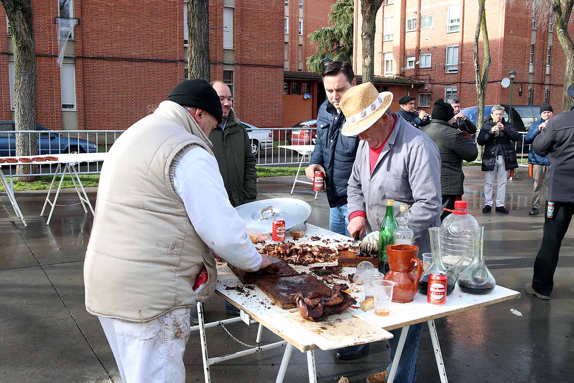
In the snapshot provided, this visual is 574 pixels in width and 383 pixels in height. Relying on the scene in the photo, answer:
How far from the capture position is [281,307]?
237 centimetres

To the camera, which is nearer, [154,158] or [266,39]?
[154,158]

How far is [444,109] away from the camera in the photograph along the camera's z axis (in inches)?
265

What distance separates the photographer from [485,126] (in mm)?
10273

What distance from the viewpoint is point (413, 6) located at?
130 feet

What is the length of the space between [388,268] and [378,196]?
0.64 m

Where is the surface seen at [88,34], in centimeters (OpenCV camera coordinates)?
(-894, -708, 2297)

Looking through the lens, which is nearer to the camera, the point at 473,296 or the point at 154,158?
the point at 154,158

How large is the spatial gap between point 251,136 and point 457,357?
644 inches

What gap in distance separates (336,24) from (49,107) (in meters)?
23.7

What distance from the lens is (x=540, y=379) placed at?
3729 mm

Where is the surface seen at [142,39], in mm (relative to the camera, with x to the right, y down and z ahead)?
(-6820, -7160, 24094)

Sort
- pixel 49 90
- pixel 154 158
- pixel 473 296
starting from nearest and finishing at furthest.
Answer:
1. pixel 154 158
2. pixel 473 296
3. pixel 49 90

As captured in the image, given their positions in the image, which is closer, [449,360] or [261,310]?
[261,310]

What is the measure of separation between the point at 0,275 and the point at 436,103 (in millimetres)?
5853

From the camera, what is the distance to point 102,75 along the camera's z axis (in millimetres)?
23500

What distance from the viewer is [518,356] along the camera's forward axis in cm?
409

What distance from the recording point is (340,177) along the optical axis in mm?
4586

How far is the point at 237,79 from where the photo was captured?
26.7 metres

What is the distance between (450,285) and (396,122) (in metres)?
1.16

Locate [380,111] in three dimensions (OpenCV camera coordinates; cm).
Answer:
(55, -48, 304)

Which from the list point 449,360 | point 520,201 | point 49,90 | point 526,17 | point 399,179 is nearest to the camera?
point 399,179

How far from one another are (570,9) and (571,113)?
17236 millimetres
